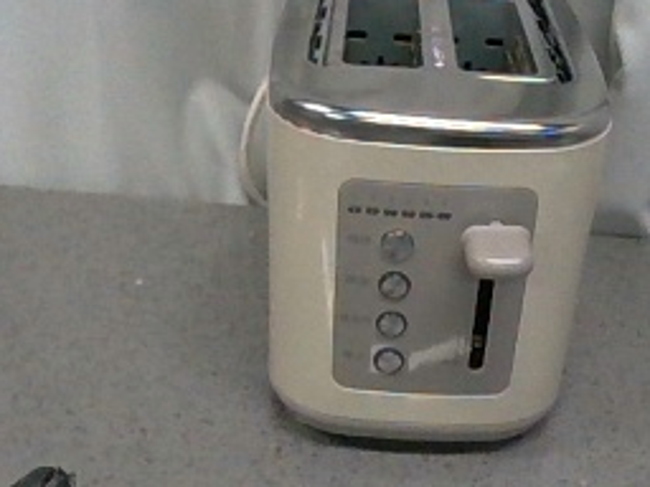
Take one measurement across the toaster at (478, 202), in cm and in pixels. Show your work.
Actual size ~ 14.1 cm
Endpoints: (269, 190), (591, 210)
Size in the image = sqrt((591 - 269)**2 + (210 - 190)**2) = 323 px
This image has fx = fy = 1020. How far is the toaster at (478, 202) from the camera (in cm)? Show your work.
Distance = focal length * actual size / size in the image = 1020 * 14.1 / 323 = 44.5 cm
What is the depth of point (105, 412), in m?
0.530
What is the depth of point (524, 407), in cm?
49.7
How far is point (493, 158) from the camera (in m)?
0.413
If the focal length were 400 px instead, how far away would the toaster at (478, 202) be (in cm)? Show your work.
Distance = focal length * actual size / size in the image = 400 * 14.1 / 323 = 17.5 cm
